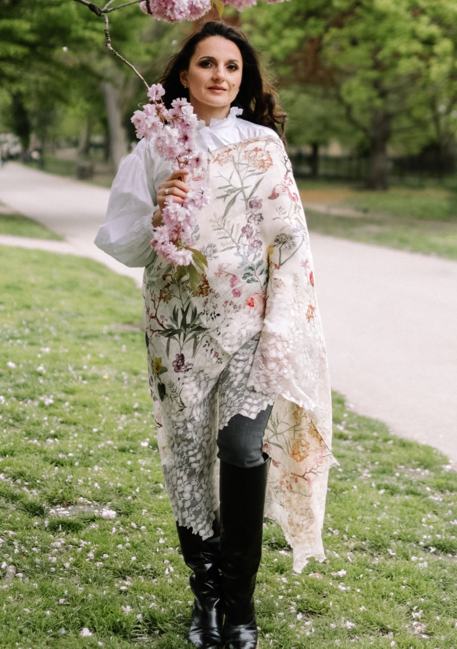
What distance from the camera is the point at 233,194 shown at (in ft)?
8.16

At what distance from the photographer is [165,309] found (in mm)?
2570

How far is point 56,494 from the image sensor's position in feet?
12.6

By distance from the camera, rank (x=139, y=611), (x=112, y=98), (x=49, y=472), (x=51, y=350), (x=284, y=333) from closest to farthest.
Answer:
1. (x=284, y=333)
2. (x=139, y=611)
3. (x=49, y=472)
4. (x=51, y=350)
5. (x=112, y=98)

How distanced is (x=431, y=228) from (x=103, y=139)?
4693 cm

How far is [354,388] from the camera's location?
630cm

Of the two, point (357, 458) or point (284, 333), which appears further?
point (357, 458)

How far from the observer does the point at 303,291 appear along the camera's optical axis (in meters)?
2.51

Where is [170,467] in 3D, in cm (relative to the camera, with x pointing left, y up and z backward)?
(22, -54, -274)

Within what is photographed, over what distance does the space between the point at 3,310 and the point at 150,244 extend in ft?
20.5

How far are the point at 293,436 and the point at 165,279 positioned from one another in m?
0.75

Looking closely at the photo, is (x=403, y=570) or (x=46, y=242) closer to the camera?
(x=403, y=570)

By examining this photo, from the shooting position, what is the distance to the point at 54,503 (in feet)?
12.5

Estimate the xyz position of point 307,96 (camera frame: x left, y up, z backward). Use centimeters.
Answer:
(-342, 990, -3176)

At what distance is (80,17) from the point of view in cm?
1538

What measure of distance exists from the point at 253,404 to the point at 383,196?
27.7 meters

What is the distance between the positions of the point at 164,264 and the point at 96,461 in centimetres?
213

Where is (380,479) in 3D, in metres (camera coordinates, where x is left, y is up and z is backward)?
(-0.94, -0.96, -4.53)

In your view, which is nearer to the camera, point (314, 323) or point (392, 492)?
point (314, 323)

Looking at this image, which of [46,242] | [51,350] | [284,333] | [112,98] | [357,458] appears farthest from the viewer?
[112,98]

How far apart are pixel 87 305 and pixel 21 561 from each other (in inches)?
230

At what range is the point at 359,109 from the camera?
31828 mm

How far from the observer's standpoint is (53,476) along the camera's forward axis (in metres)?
4.05
